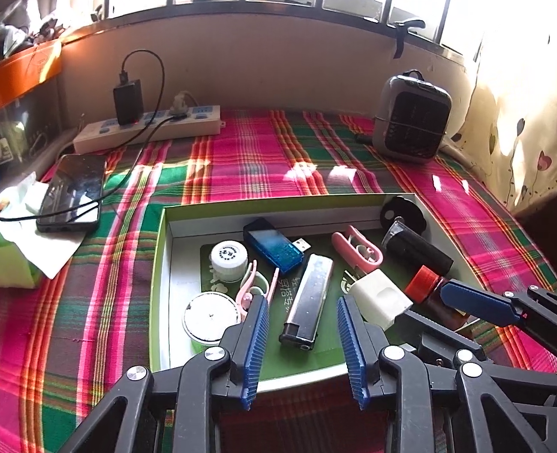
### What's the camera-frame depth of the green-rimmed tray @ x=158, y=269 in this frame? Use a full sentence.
The estimated depth of the green-rimmed tray @ x=158, y=269 from the camera is 0.166m.

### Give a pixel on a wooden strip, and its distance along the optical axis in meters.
This photo doesn't show any wooden strip.

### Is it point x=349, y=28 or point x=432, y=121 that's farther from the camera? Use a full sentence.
Of the two, point x=349, y=28 and point x=432, y=121, the farther is point x=349, y=28.

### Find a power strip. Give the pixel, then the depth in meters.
x=152, y=128, 0.350m

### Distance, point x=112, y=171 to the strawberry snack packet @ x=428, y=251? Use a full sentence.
I don't see the strawberry snack packet anywhere in the frame.

